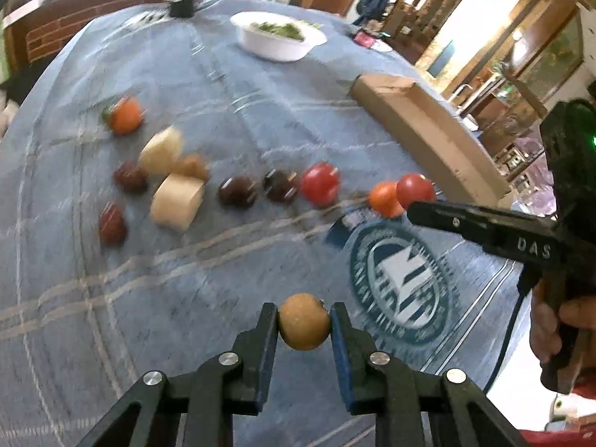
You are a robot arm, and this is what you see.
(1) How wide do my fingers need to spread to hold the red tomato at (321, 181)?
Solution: 1.2 inches
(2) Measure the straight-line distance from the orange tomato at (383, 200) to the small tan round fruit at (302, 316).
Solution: 5.6 inches
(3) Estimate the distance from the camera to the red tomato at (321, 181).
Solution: 7.6 inches
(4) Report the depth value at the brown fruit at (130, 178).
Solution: 5.9 inches
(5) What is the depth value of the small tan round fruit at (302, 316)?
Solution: 4.4 inches
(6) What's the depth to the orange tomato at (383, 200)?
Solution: 8.4 inches
